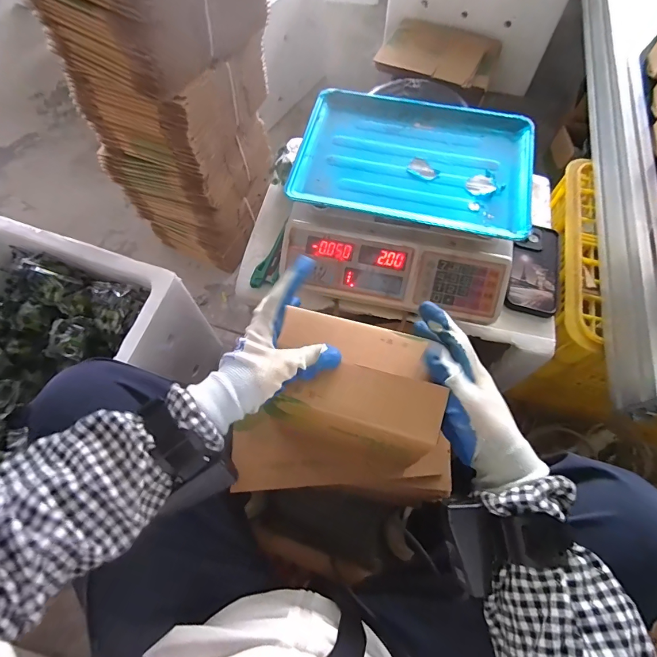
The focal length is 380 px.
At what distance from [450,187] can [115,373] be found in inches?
19.70

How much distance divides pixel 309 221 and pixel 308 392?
0.295 metres

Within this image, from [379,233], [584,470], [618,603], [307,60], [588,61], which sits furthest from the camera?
[307,60]

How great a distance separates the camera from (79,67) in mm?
577

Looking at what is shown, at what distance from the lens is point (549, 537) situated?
29.1cm

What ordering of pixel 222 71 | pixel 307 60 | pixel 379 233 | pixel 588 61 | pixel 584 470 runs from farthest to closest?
1. pixel 307 60
2. pixel 588 61
3. pixel 222 71
4. pixel 379 233
5. pixel 584 470

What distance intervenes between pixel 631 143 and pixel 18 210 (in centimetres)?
143.6

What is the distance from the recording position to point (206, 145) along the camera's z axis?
0.662 metres

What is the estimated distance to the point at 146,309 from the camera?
58.4cm

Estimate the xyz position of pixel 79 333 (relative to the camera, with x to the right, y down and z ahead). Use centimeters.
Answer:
(-39.7, 0.8, 60.2)

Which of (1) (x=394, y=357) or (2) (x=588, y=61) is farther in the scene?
(2) (x=588, y=61)

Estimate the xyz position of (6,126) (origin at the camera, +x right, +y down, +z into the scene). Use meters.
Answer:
(-1.014, -0.634, 1.190)

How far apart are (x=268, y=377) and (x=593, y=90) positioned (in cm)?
90.8

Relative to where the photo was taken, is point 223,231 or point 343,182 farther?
point 223,231

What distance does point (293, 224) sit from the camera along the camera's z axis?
550 mm

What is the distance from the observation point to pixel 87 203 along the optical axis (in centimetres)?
107.2

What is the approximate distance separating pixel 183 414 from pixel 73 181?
3.643 ft

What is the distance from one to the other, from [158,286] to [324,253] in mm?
268

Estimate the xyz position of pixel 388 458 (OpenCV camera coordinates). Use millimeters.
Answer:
(79, 172, 499)

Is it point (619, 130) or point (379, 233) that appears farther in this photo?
point (619, 130)

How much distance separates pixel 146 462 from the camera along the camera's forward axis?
293 millimetres

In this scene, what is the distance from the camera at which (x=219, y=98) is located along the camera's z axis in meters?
0.641

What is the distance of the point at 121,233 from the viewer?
1028 mm
